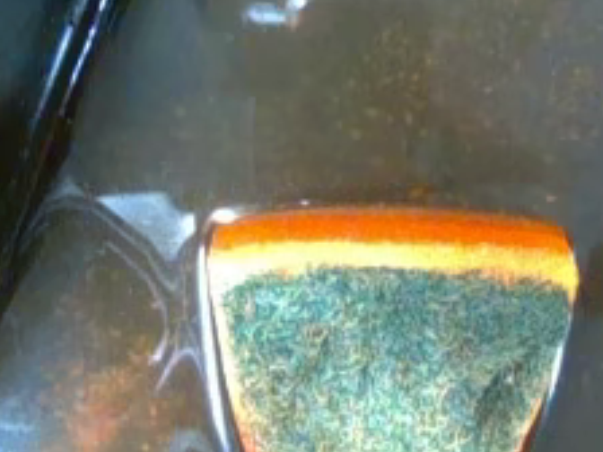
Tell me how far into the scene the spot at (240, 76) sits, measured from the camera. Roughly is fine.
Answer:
Around 14cm.
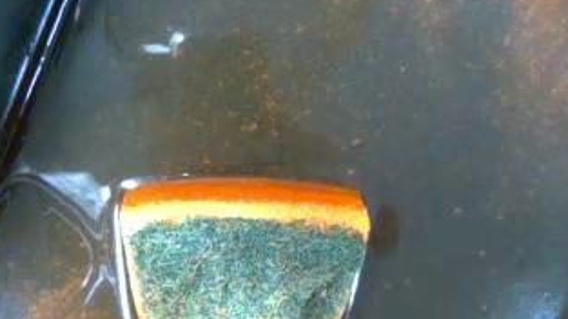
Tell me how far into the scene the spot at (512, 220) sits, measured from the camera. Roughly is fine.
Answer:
Around 16cm.
